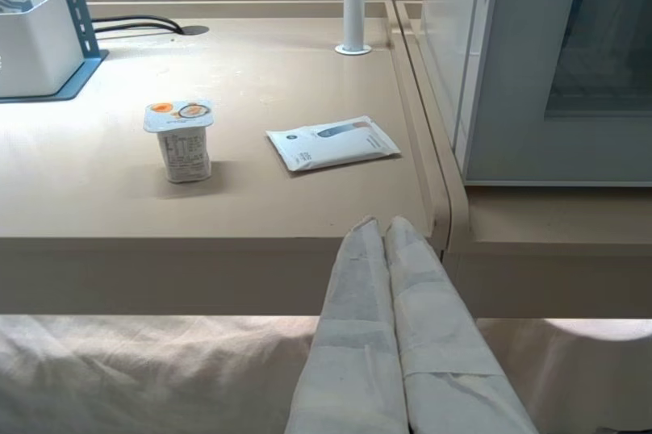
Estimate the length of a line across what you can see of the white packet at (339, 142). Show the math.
True size ≈ 12.3 cm
Edge pixels: (278, 152), (387, 135)
Apparent size = √((387 − 278)² + (152 − 135)²) = 110 px
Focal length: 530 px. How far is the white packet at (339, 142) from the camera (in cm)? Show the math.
Depth = focal length × true size ÷ apparent size = 530 × 12.3 ÷ 110 = 59.3 cm
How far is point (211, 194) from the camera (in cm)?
50.3
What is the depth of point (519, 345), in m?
0.775
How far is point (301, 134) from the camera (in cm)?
58.9
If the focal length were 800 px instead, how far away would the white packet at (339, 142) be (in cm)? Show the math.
Depth = focal length × true size ÷ apparent size = 800 × 12.3 ÷ 110 = 89.5 cm
